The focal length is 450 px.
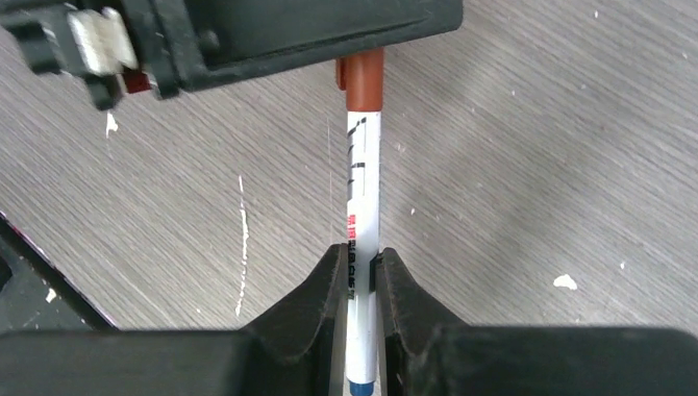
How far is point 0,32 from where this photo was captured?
12.34 inches

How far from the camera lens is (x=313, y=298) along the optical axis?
0.318ft

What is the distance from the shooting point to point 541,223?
21.8cm

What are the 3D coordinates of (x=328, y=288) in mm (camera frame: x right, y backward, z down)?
(-4, -103, 21)

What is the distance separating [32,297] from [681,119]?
0.391m

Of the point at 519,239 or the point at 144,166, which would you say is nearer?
the point at 519,239

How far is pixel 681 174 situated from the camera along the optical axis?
201 mm

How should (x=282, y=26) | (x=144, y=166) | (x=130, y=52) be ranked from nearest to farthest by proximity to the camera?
(x=130, y=52)
(x=282, y=26)
(x=144, y=166)

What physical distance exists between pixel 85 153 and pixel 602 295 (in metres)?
0.311

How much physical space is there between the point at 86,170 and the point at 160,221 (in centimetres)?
6.4

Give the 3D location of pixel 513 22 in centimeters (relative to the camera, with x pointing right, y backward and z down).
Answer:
(8.2, -22.2, -8.8)

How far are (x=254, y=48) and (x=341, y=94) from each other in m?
0.147

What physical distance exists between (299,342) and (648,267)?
200 mm

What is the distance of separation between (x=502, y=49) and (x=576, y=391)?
221 millimetres

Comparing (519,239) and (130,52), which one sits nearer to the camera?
(130,52)

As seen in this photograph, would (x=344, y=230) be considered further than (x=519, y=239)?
Yes

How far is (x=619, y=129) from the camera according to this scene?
20.8cm

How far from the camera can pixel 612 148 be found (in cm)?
20.9

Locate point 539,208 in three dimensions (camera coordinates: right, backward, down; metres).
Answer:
(0.094, -0.218, 0.005)

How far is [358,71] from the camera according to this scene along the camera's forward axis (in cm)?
12.2

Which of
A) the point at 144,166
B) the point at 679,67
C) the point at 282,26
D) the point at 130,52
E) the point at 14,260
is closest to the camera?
the point at 130,52

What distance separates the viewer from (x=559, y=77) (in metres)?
0.216

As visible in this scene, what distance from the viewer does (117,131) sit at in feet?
0.942
